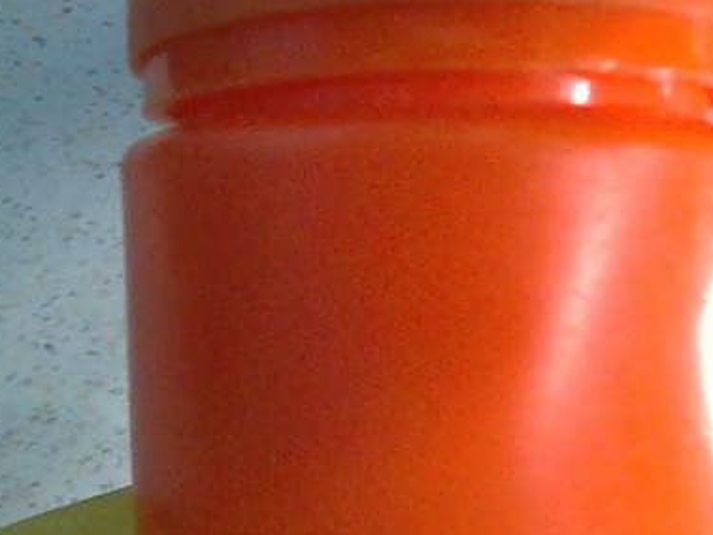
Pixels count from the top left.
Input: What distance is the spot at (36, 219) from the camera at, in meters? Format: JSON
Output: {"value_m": 0.287}
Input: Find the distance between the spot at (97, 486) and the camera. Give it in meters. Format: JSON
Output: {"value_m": 0.251}
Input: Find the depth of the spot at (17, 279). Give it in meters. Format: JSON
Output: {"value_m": 0.276}
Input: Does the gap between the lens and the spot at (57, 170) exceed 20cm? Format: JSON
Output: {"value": true}
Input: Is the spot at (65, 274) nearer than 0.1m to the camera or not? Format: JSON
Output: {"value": false}
